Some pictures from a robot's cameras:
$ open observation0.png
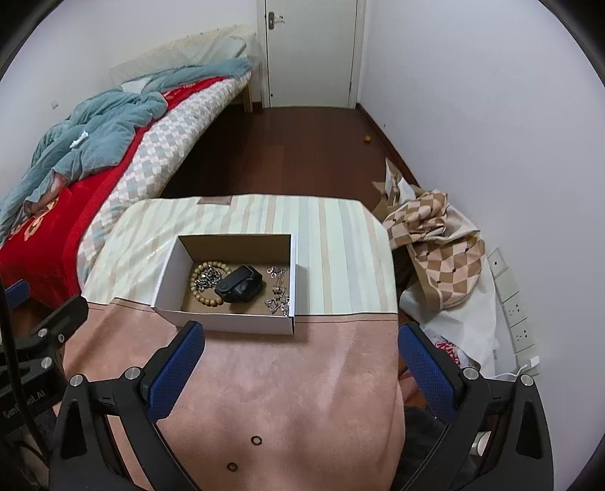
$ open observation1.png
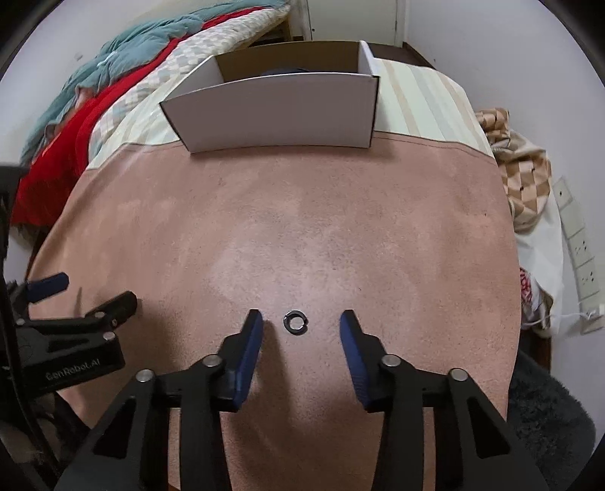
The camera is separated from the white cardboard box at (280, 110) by 0.156 metres.
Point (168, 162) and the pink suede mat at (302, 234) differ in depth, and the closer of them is the pink suede mat at (302, 234).
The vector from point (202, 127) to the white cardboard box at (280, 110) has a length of 0.075 metres.
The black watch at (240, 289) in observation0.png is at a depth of 0.303 metres.
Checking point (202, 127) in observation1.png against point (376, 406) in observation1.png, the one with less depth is point (376, 406) in observation1.png.
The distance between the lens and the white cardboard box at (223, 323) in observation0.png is 0.271 metres.
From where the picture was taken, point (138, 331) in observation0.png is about 0.290 metres away.
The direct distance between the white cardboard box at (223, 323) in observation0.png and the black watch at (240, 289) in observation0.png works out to 0.053 metres.
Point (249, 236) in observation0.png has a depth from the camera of 0.316 metres.
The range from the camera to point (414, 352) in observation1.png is 0.115 metres.
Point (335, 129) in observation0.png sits 1.643 metres from the camera.
